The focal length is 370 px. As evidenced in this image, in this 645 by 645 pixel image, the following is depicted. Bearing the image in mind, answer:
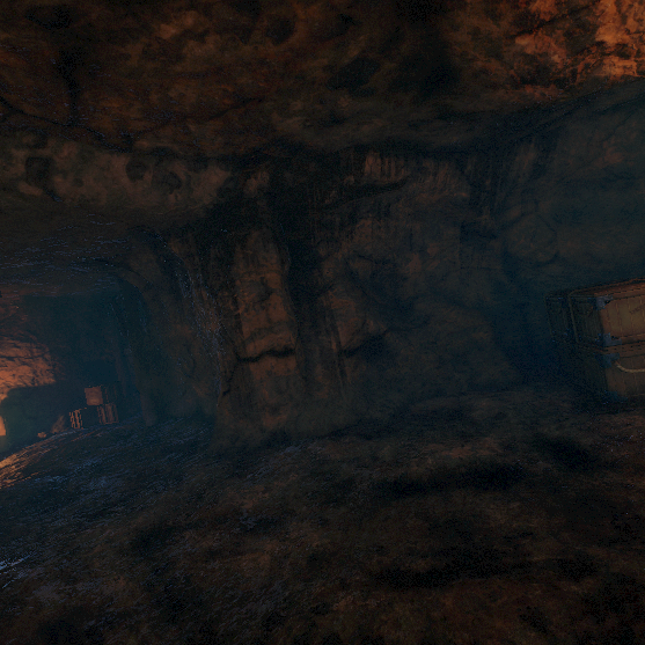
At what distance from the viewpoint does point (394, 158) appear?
23.2 feet

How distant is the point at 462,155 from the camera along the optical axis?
310 inches

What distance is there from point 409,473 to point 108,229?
21.8 feet

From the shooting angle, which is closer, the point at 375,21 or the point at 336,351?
the point at 375,21

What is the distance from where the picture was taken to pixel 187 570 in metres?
3.72

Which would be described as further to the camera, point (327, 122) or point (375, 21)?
point (327, 122)

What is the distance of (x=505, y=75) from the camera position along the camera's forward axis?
4622 mm

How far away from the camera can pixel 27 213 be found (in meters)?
5.62

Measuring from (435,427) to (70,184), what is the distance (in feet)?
22.0

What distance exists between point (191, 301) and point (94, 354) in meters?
7.54

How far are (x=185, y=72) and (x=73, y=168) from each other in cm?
235

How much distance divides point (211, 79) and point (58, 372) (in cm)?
1224

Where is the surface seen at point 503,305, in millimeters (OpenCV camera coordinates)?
(4814, -475, 9682)

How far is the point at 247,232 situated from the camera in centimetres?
681

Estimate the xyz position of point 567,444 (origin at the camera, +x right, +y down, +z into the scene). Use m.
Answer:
(3.11, 1.53, 4.64)

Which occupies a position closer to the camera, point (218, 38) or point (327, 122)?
point (218, 38)

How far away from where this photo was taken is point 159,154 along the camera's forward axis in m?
5.81

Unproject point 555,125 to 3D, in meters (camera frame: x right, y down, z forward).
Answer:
(4.98, -4.22, 7.61)

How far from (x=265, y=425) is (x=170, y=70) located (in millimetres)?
5481

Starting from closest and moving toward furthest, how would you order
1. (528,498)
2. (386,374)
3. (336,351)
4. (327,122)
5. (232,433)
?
1. (528,498)
2. (327,122)
3. (232,433)
4. (336,351)
5. (386,374)

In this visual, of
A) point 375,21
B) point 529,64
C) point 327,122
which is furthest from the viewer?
point 327,122

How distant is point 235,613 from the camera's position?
3.00 meters

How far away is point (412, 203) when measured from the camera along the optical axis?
27.5ft
